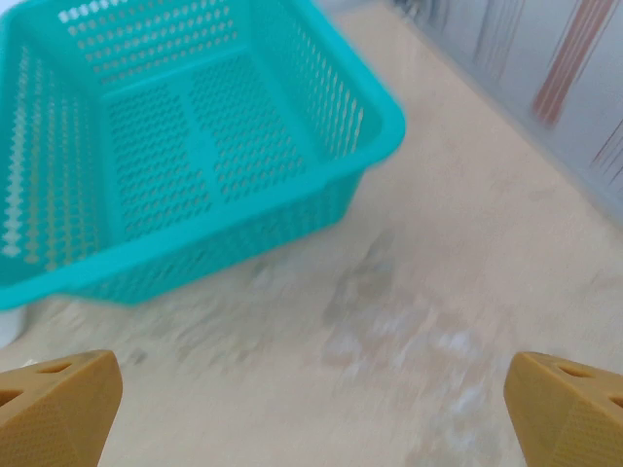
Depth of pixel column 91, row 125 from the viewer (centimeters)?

about 39.8 cm

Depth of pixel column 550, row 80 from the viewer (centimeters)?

about 37.7 cm

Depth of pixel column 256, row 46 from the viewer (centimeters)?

about 44.6 cm

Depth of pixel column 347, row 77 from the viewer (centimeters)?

about 25.7 cm

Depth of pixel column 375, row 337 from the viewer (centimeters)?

about 26.2 cm

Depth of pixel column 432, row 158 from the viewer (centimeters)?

about 33.7 cm

